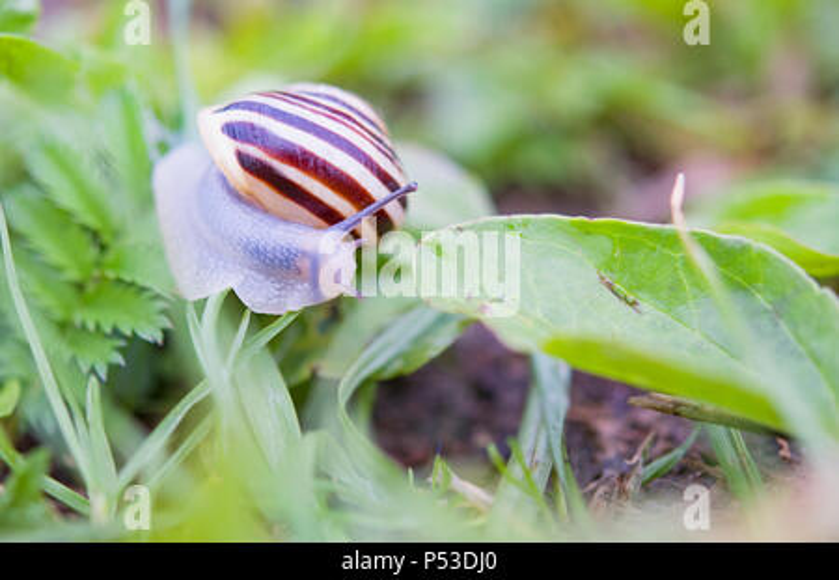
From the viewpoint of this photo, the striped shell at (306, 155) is 11.0 centimeters away.
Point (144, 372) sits 11.7 centimeters from the camera.
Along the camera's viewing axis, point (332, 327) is 11.9 centimeters out.
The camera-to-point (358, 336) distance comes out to 11.7 centimeters.
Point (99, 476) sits 9.6 centimeters from the camera.
